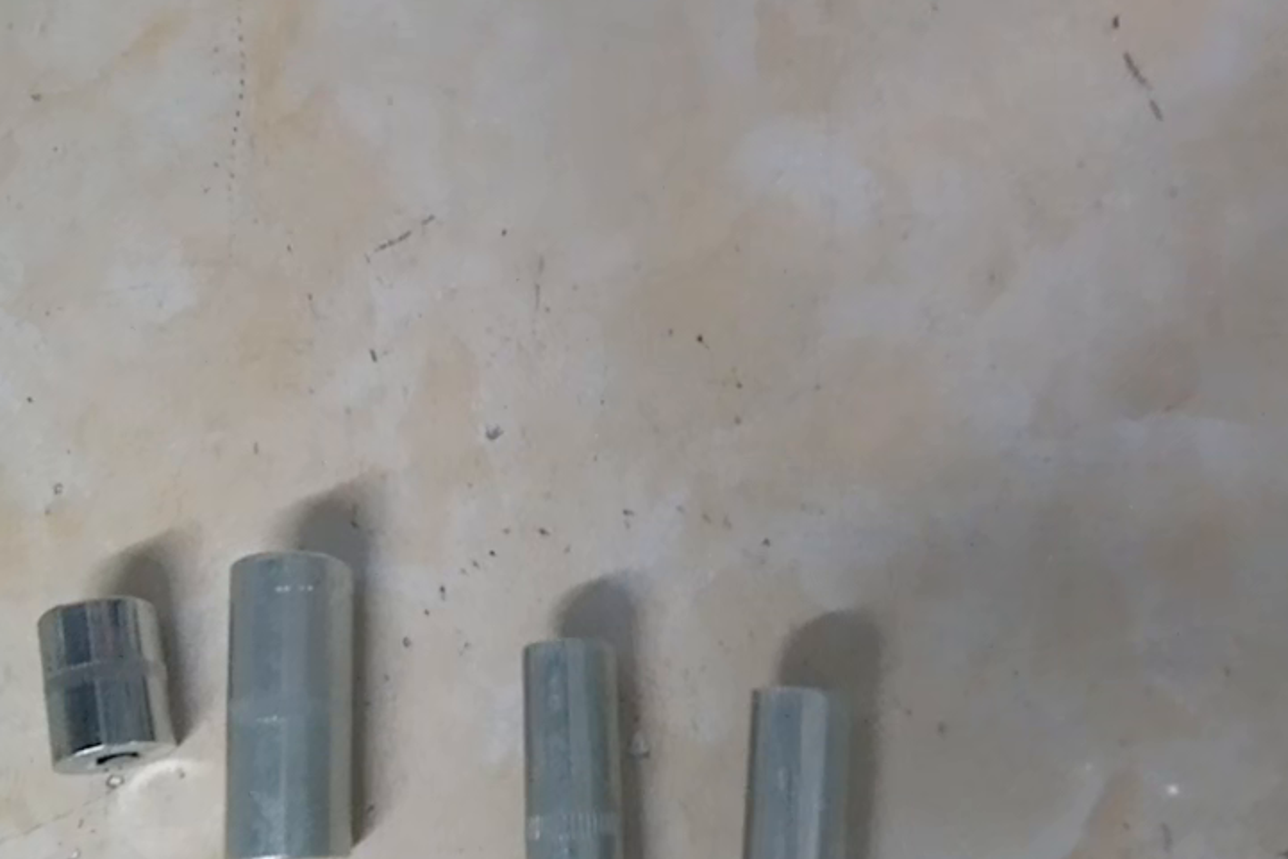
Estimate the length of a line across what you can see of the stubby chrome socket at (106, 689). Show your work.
Physical size ≈ 2.7 cm
Edge pixels: (97, 599), (114, 766)
Size in pixels = √((114 - 97)² + (766 - 599)²) = 168 px
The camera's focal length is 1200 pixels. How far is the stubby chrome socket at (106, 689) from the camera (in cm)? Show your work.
Depth = focal length · physical size / size in pixels = 1200 · 2.7 / 168 = 19.3 cm
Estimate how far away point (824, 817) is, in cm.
16.8
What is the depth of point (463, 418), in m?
0.209
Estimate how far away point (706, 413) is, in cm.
19.5
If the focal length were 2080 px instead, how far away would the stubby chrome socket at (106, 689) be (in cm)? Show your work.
Depth = focal length · physical size / size in pixels = 2080 · 2.7 / 168 = 33.4 cm
